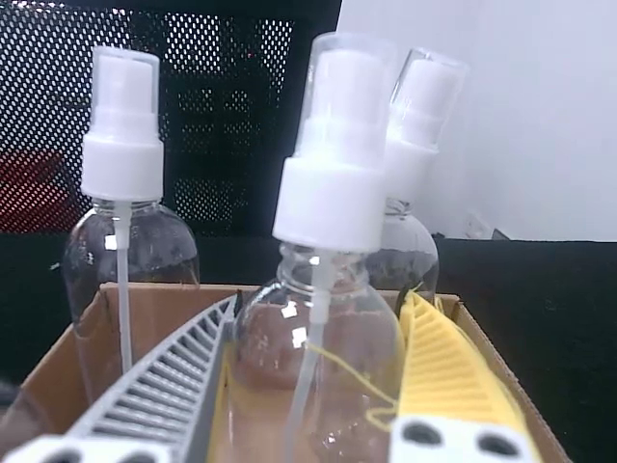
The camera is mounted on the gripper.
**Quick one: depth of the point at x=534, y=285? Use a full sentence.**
From where the picture was taken, the point at x=534, y=285 is about 0.341 m away.

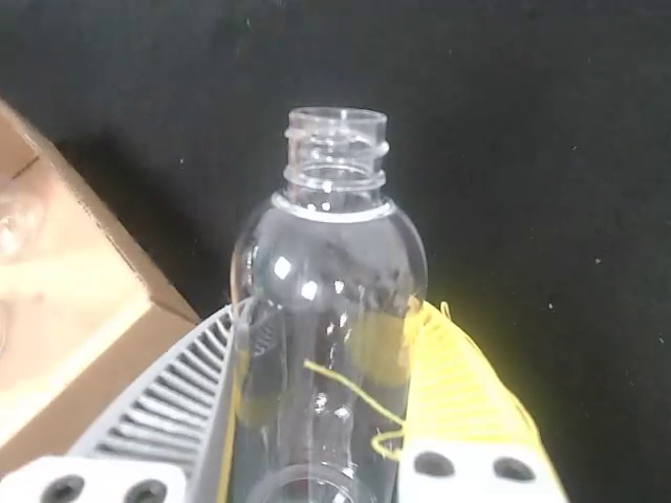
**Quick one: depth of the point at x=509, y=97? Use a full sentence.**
From where the picture was taken, the point at x=509, y=97 is about 0.240 m away.

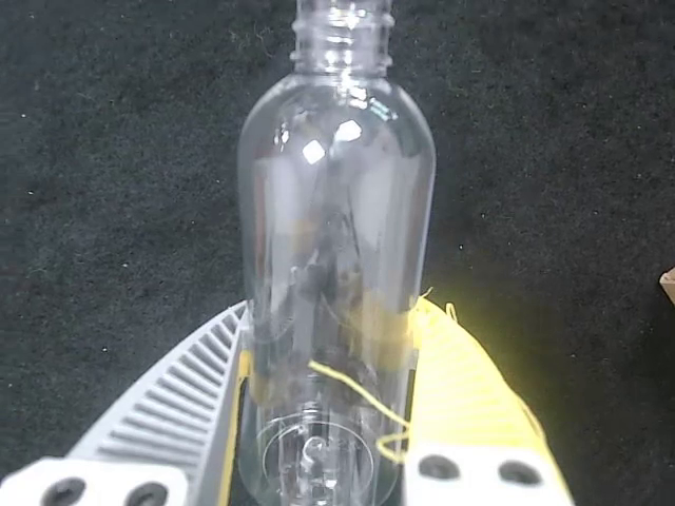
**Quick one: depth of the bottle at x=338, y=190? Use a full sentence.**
From where the picture was taken, the bottle at x=338, y=190 is about 0.101 m away.

